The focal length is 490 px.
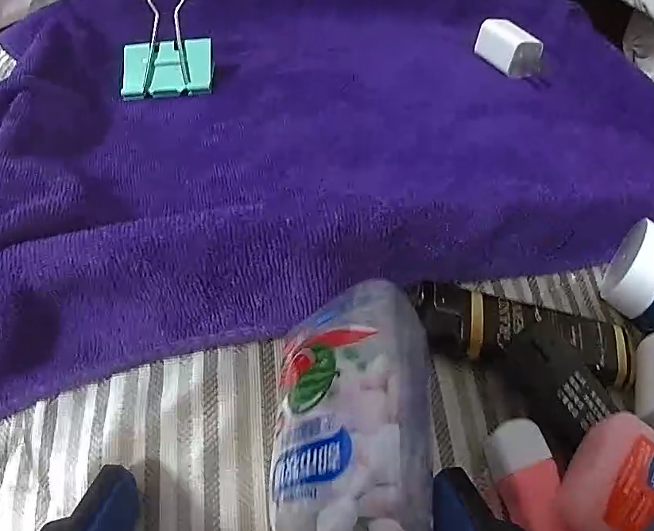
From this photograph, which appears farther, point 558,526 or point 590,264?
point 590,264

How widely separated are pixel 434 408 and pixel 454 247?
48 mm

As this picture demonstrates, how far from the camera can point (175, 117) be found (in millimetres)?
198

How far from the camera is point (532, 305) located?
0.149 metres

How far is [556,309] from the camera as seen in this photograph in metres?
0.150

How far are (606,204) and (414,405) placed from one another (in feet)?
0.354

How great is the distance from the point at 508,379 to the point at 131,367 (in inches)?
4.32

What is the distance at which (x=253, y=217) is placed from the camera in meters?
0.119

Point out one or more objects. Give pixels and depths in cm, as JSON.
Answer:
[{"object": "teal binder clip", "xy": [166, 71], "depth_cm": 20.3}, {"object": "small pink-lidded jar", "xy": [630, 497], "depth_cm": 9.1}, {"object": "pink tube", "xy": [528, 487], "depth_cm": 10.9}, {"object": "white charger plug", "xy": [508, 50], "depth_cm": 24.7}, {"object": "purple towel", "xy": [330, 176], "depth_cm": 18.1}, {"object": "black tube", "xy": [528, 333], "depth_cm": 13.1}]

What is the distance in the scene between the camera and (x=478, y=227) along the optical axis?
5.51 inches

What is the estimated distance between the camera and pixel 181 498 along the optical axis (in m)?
0.108

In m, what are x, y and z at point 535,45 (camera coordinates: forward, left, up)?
(0.246, -0.122, 0.132)

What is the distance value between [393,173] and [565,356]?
0.312 ft

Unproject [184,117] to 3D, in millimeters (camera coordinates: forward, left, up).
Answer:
(198, 59, 66)

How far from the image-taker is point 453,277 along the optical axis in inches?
6.07

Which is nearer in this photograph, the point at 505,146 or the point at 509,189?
the point at 509,189

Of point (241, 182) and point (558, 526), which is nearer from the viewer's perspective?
point (558, 526)

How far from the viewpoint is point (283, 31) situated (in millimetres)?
256
